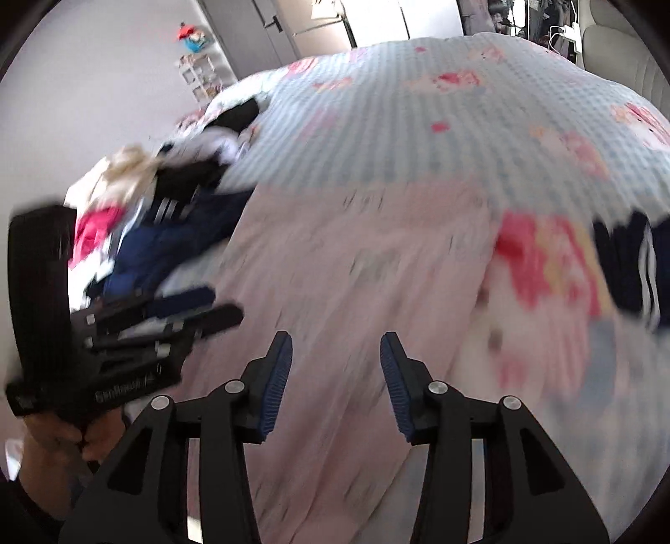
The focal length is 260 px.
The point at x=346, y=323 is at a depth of 184 millimetres.
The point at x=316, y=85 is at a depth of 649 millimetres.
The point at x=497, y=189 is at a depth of 228 millimetres.
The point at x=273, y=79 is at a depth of 820 millimetres.
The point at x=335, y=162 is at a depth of 346 millimetres.
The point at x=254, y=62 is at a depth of 1940 millimetres.
